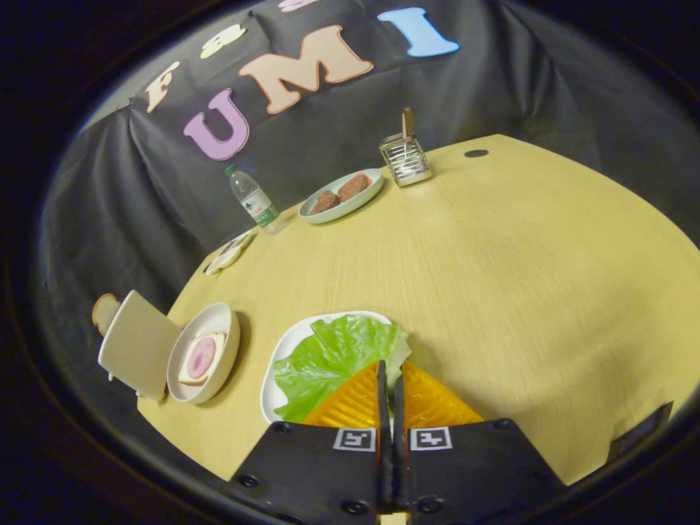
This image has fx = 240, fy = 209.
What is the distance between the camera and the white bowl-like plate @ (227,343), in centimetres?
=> 26.9 centimetres, roughly.
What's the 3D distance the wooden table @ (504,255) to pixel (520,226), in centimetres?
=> About 6.0 centimetres, straight-line.
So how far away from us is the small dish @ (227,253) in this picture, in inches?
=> Maybe 26.4 inches.
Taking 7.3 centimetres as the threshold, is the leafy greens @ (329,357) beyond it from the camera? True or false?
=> true
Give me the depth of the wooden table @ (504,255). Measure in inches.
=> 8.2 inches from the camera.
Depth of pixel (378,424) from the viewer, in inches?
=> Somewhere near 3.1 inches.
